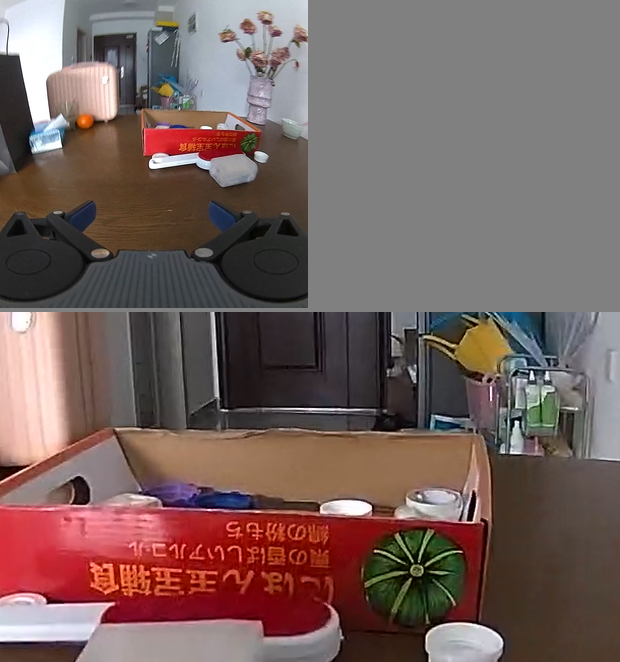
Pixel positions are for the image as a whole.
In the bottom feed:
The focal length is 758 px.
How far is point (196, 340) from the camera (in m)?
4.75
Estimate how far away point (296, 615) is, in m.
0.41
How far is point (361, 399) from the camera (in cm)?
504.5
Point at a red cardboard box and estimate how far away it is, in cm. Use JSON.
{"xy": [237, 572], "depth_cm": 44.4}
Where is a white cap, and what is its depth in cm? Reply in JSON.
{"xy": [462, 653], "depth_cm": 38.4}
